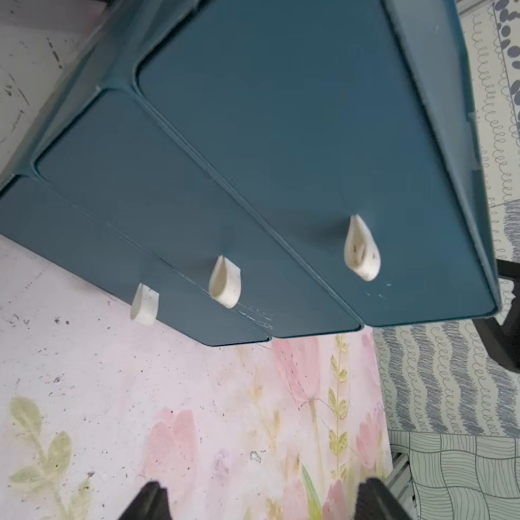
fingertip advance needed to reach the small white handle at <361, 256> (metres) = 0.070
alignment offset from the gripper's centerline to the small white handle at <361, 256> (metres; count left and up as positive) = (-0.038, 0.039)
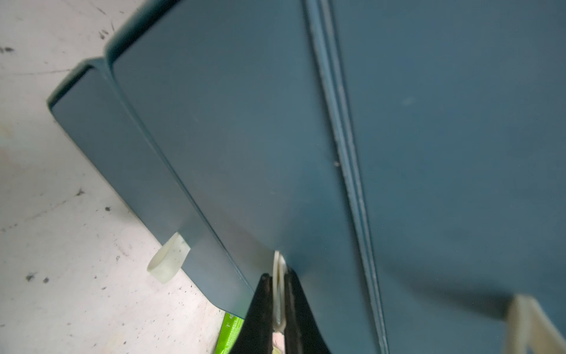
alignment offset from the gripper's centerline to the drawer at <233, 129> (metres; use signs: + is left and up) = (0.014, 0.072)
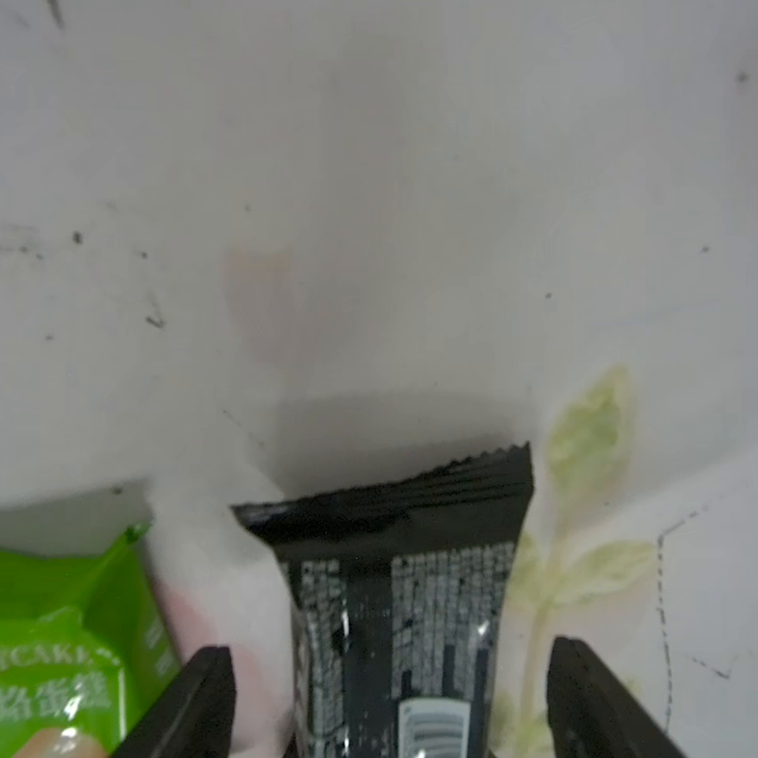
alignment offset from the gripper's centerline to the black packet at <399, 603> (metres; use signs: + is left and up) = (-0.002, 0.008)
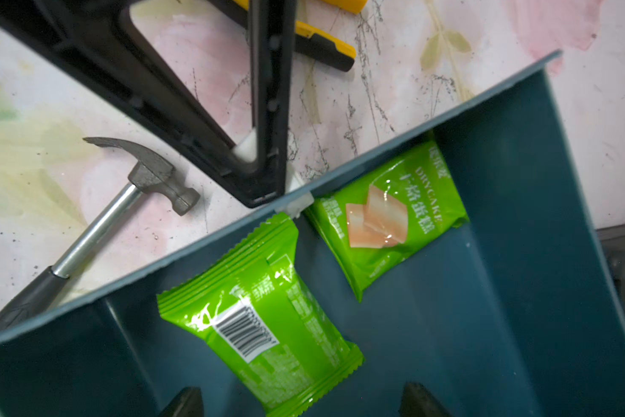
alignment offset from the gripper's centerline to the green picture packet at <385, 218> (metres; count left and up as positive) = (-0.038, 0.038)
